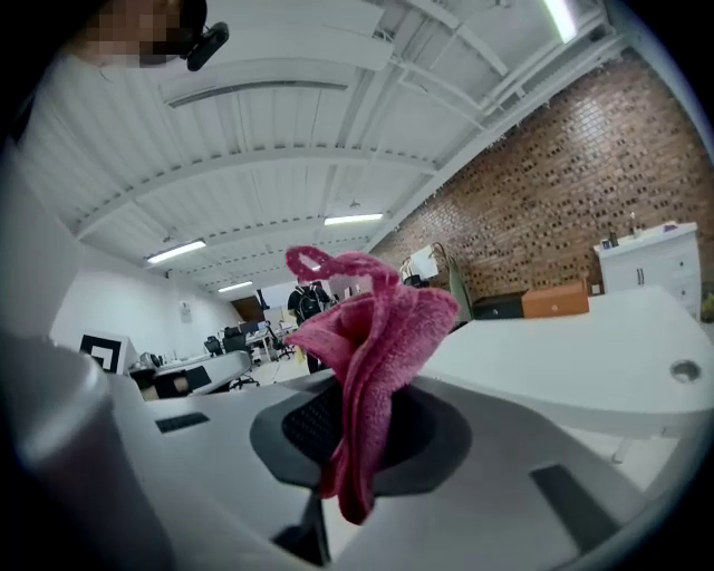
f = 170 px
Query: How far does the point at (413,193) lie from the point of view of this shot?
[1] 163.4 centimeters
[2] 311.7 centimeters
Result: [2]
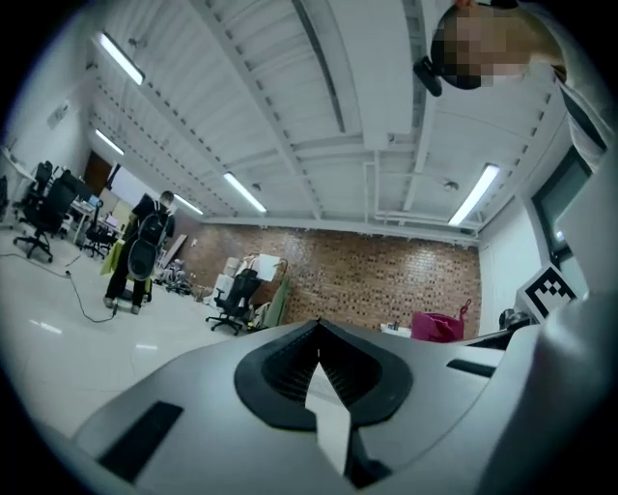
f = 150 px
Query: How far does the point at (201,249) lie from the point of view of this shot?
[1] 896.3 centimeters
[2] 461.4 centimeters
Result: [2]
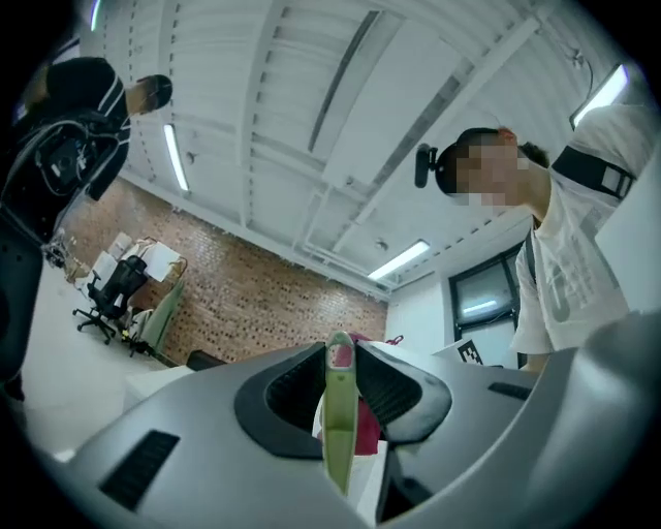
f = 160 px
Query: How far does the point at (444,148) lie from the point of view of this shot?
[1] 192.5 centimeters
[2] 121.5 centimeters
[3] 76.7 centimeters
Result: [2]
